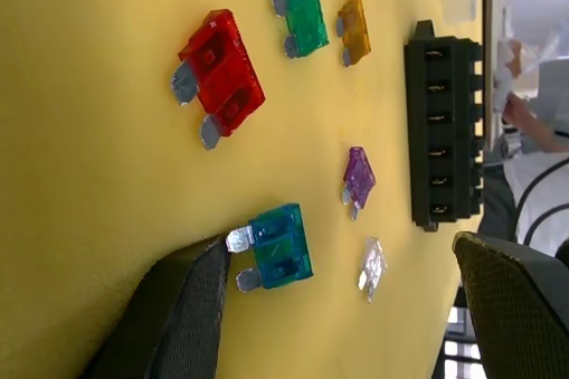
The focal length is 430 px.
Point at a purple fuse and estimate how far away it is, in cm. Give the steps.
Position in the image: (360, 180)
Edge pixels: (351, 215), (365, 152)
Size in the image = sqrt((365 - 351)**2 + (215 - 152)**2) = 65 px
True size ~ 2.3 cm
Depth = focal length * true size / size in the image = 430 * 2.3 / 65 = 15.2 cm
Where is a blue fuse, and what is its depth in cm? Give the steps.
Position in the image: (273, 235)
Edge pixels: (260, 214), (279, 287)
Size in the image = sqrt((279 - 260)**2 + (287 - 214)**2) = 75 px
True size ~ 1.7 cm
Depth = focal length * true size / size in the image = 430 * 1.7 / 75 = 9.7 cm
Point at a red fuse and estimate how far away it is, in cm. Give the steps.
Position in the image: (216, 73)
Edge pixels: (194, 32), (233, 130)
Size in the image = sqrt((233 - 194)**2 + (130 - 32)**2) = 105 px
True size ~ 2.0 cm
Depth = focal length * true size / size in the image = 430 * 2.0 / 105 = 8.2 cm
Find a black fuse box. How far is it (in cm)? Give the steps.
Position in the image: (445, 82)
Edge pixels: (442, 37), (449, 222)
Size in the image = sqrt((449 - 442)**2 + (222 - 37)**2) = 185 px
True size ~ 9.7 cm
Depth = focal length * true size / size in the image = 430 * 9.7 / 185 = 22.5 cm
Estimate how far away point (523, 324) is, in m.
0.070
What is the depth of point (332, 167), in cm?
14.3
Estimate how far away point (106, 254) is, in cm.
6.7
